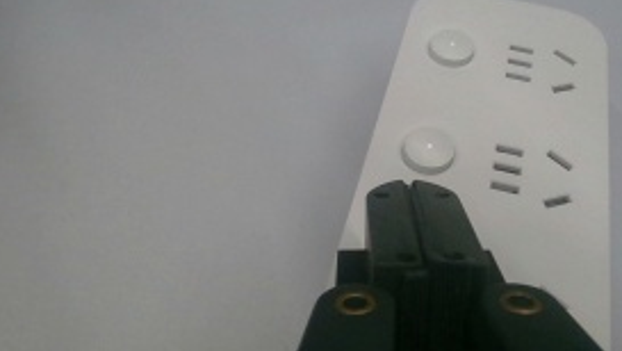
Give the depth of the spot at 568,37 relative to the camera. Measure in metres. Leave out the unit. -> 0.161
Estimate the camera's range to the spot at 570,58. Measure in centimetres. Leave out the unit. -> 15.6
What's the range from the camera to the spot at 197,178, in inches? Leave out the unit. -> 6.9
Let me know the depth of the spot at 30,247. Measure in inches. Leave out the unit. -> 6.4
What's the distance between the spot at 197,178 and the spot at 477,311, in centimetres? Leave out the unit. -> 12.5
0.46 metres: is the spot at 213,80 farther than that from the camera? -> no
